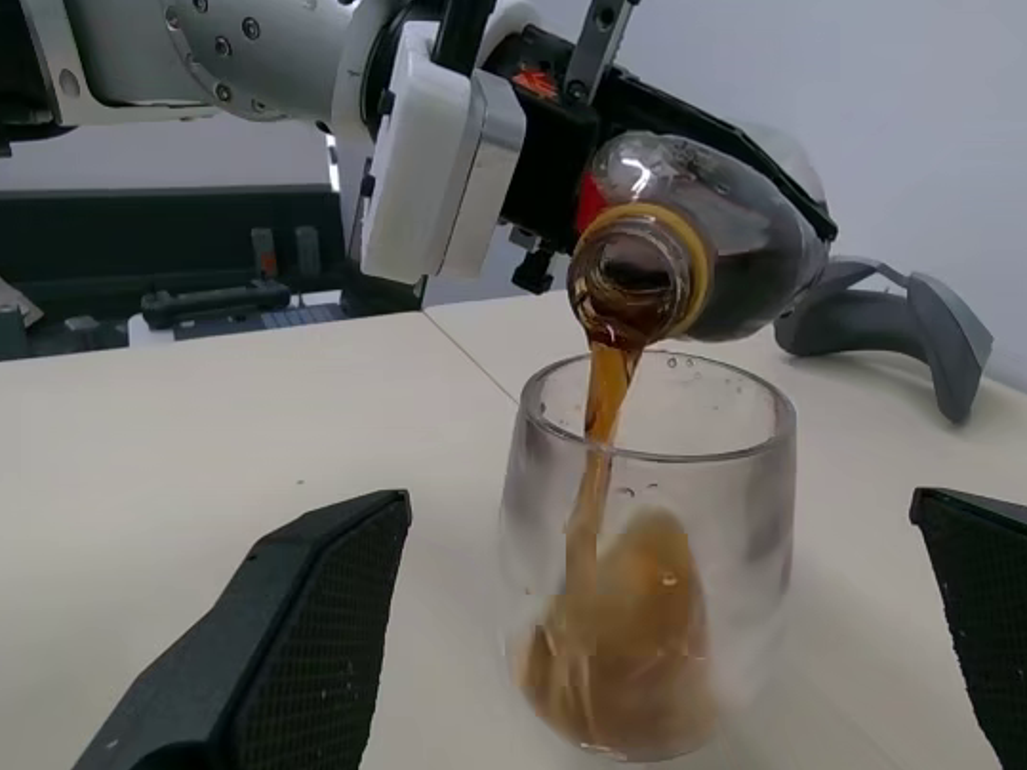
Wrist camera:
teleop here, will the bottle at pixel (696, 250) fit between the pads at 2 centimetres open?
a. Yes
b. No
b. No
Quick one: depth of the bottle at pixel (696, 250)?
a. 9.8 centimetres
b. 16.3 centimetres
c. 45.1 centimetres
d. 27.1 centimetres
b. 16.3 centimetres
